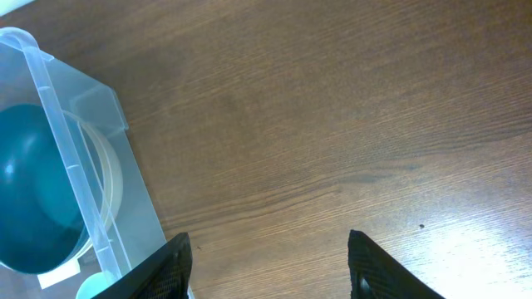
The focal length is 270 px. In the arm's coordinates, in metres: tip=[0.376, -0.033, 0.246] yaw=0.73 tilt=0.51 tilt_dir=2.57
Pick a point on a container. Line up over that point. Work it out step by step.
Container: pixel (41, 82)
Spot straight below the gripper: (293, 188)
Error right in the picture ≈ -0.234 m
Error up in the picture ≈ 0.106 m
Picture right, in the arm's axes = (cos(yaw), sin(yaw)) = (cos(0.73), sin(0.73)) = (0.745, 0.667)
Picture up, in the arm's axes = (-sin(yaw), cos(yaw)) = (-0.667, 0.745)
Move = error right × picture right + error up × picture up = -0.234 × (0.745, 0.667) + 0.106 × (-0.667, 0.745) = (-0.245, -0.077) m
New position = tip + move = (0.376, -0.033) + (-0.245, -0.077) = (0.131, -0.110) m
Distance to move = √((-0.245)² + (-0.077)²) = 0.257 m
Lined up before moving (within 0.02 m)? 0.257 ≥ 0.02, so no
